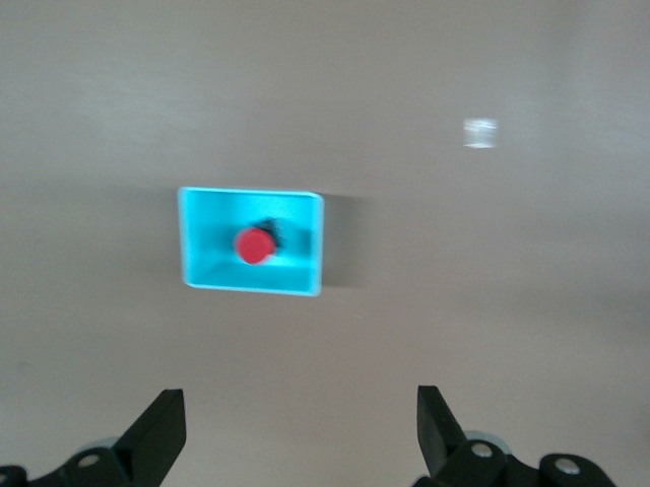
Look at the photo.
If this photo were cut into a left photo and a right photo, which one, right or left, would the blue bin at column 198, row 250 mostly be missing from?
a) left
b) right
b) right
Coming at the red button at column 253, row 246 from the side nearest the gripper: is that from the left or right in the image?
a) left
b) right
b) right
